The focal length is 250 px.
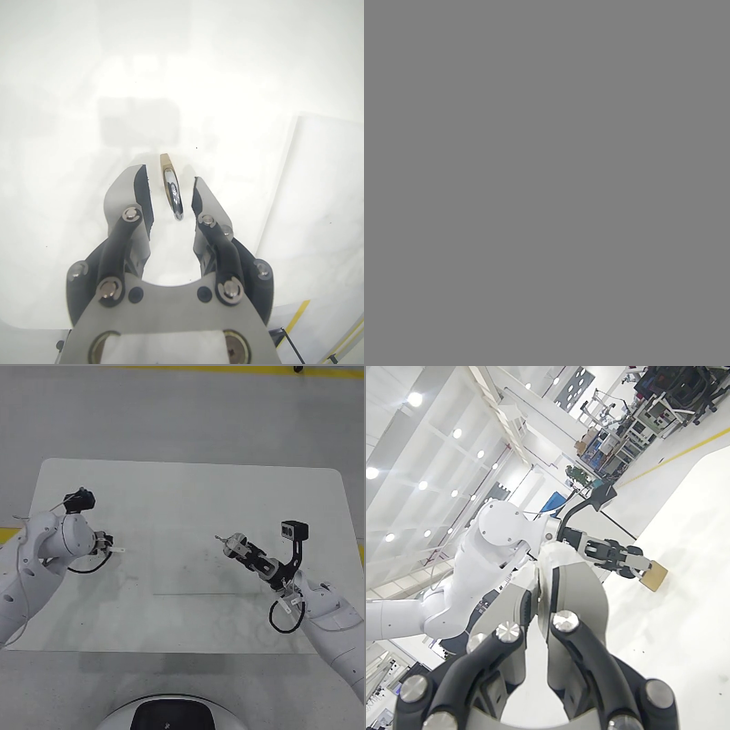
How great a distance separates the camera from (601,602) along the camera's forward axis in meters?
0.105

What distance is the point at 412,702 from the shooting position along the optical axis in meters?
0.073

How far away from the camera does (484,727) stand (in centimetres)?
6.5

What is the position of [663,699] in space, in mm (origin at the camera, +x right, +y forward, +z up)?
(35, 75, -45)

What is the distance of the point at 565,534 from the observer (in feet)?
1.521

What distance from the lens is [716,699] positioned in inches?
8.69

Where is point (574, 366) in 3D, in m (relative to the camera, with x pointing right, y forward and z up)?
(0.670, 6.349, 4.465)

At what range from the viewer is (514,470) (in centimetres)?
701.0

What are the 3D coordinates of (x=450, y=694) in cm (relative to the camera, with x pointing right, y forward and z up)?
(-2.8, 6.9, -4.3)

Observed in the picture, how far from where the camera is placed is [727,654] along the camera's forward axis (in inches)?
9.52

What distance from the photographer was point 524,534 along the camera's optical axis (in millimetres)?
465

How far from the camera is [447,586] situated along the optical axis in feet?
1.752

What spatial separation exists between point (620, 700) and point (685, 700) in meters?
0.237
